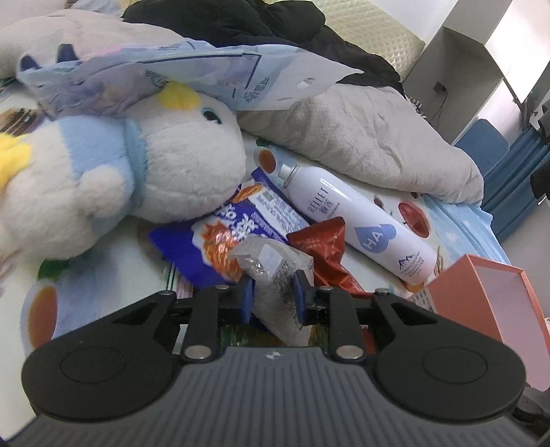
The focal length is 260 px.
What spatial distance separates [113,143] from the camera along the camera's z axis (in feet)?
0.459

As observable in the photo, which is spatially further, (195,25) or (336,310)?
(195,25)

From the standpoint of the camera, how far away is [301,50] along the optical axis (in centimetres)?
17.5

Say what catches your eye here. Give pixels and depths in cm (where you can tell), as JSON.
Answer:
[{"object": "clear crinkly snack packet", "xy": [275, 261]}, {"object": "fruit-print sheet", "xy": [103, 261], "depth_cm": 17.2}]

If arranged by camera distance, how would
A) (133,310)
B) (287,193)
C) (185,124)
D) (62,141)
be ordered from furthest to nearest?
(287,193), (185,124), (62,141), (133,310)

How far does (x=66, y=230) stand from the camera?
0.373 feet

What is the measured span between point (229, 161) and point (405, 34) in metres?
1.915

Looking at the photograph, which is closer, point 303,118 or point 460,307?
point 460,307

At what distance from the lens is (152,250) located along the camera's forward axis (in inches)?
7.85

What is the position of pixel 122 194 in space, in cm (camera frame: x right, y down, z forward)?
(-9.0, -1.2, 13.3)

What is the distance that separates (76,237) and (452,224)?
68.9cm

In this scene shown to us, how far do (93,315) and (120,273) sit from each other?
43 millimetres

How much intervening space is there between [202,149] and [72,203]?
3.84 inches

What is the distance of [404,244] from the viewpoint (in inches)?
11.06

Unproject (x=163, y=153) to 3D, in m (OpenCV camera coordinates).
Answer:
(-0.076, -0.042, 0.161)

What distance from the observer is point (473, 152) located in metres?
1.361

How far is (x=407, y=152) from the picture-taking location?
44.4 centimetres

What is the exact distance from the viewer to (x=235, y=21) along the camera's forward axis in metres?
0.378
